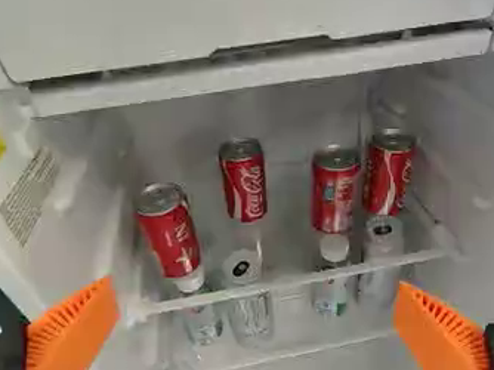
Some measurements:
closer one? the partly visible can @ <240, 154> / the bottle @ <332, 292>
Answer: The partly visible can
How wide is the large can @ <336, 165>, so I know how far to open the claw?
Answer: 4.8cm
Edge to edge, how wide is the partly visible can @ <240, 154>?
Answer: 5.2cm
